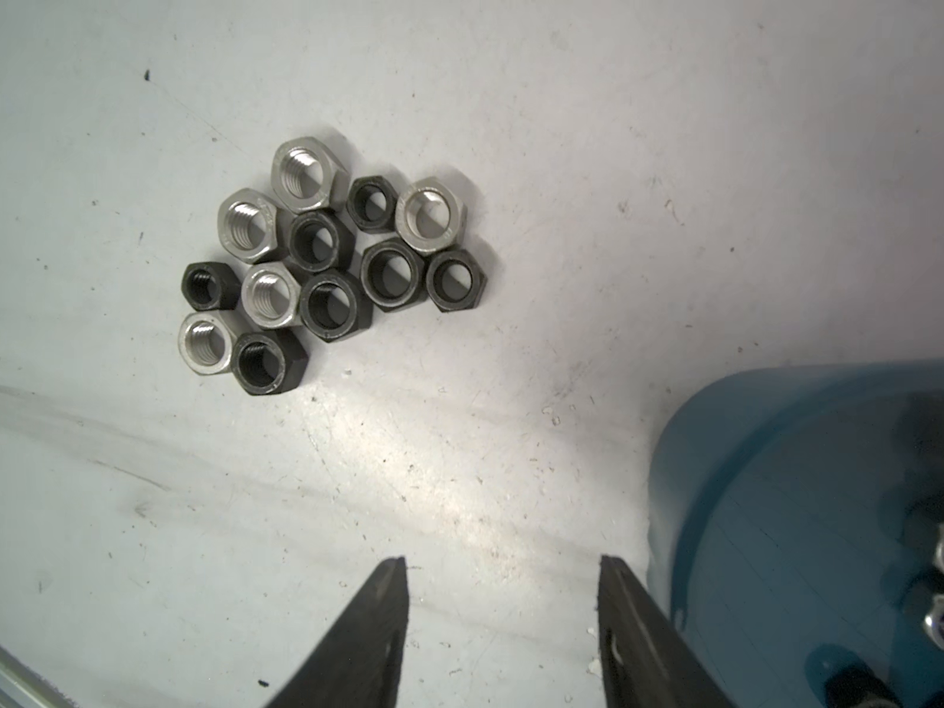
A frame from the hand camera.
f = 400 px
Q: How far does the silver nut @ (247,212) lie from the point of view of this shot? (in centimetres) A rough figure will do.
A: 15 centimetres
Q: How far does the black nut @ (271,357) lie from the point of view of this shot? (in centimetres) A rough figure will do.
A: 16 centimetres
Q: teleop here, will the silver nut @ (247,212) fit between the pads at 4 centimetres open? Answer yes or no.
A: yes
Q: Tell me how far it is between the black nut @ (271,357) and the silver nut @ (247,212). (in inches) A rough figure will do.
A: 2 inches
